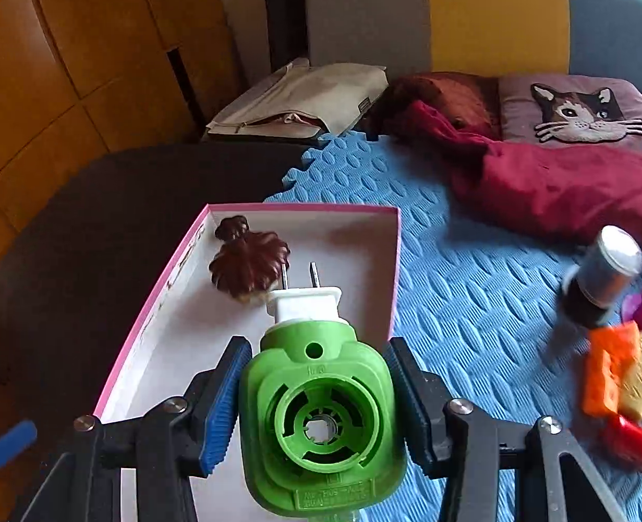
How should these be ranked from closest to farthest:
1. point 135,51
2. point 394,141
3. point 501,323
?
point 501,323, point 394,141, point 135,51

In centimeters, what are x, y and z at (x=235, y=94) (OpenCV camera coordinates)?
(-37.5, -73.1, 124.0)

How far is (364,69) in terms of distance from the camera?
625 millimetres

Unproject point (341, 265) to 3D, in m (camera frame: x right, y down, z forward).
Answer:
(0.017, 0.004, 0.258)

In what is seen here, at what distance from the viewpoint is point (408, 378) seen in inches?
3.60

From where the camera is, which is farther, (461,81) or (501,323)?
(461,81)

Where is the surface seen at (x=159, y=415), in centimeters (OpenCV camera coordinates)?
(-4.2, 4.0, 6.9)

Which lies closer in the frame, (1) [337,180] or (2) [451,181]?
(2) [451,181]

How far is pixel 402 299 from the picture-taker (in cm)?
23.3

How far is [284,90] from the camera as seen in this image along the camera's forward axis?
63.7cm

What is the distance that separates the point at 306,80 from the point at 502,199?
0.56 m

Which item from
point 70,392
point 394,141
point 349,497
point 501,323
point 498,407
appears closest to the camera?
point 349,497

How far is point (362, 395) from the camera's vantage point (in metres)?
0.08

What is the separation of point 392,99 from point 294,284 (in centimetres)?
55.1

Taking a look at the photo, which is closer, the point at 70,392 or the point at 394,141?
the point at 70,392

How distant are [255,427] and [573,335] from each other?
0.23m

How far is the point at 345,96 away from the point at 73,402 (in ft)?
2.05

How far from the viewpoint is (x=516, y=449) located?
0.06 metres

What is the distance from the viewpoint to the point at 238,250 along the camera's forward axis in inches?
9.22

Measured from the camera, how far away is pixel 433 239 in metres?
0.26

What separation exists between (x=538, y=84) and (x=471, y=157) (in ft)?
1.62

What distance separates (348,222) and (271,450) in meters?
0.21

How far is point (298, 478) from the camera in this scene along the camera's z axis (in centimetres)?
7.4
